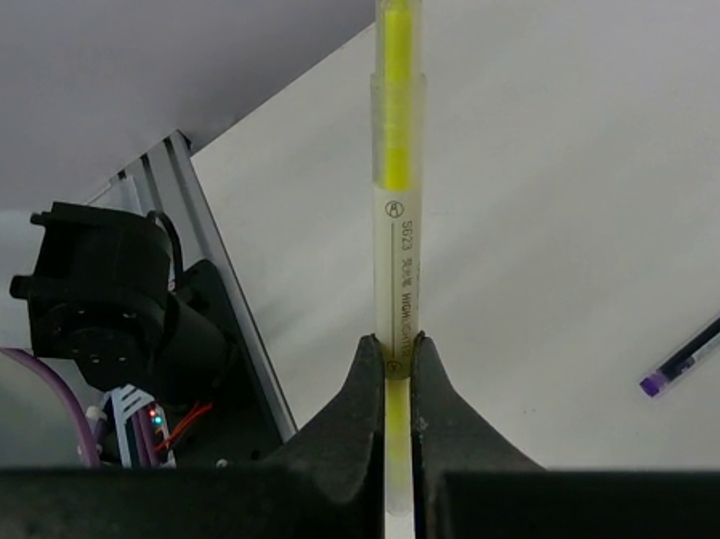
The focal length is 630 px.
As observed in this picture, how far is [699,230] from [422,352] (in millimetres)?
277

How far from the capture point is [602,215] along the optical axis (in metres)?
0.376

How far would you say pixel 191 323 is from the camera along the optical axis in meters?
0.414

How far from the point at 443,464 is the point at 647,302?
296 mm

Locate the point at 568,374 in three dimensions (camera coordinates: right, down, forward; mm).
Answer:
(114, 57, 334)

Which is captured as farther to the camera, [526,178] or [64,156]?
[64,156]

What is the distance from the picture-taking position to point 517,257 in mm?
390

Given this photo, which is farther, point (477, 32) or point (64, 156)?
point (64, 156)

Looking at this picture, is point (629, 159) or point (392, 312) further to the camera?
point (629, 159)

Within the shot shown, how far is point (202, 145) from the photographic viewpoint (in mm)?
697

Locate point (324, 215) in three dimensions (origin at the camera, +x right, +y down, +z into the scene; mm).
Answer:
(-27, -42, 495)

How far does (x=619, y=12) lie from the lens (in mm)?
463

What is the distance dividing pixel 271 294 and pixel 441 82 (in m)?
0.222

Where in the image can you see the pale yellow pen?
(395, 186)

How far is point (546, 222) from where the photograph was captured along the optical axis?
39.4 centimetres

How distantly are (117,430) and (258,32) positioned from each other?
15.84 inches

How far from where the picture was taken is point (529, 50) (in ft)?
1.591

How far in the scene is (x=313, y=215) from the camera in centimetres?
50.1
